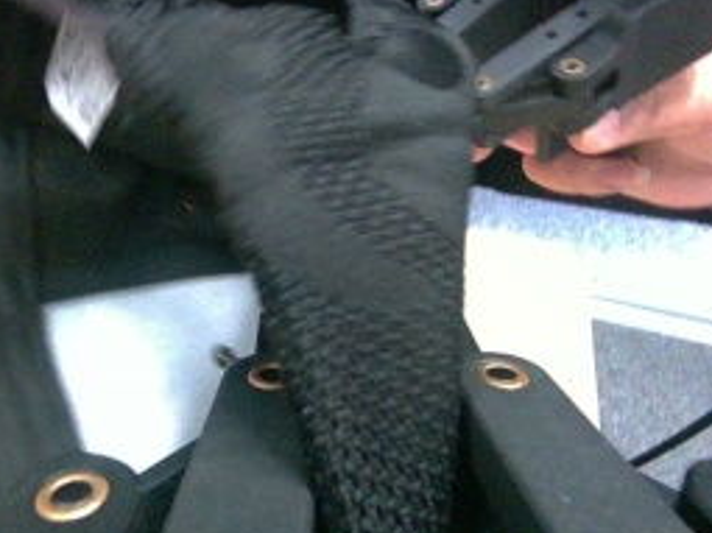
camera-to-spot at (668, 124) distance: 201 mm
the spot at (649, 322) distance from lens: 1419 mm
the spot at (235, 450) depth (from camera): 70 mm
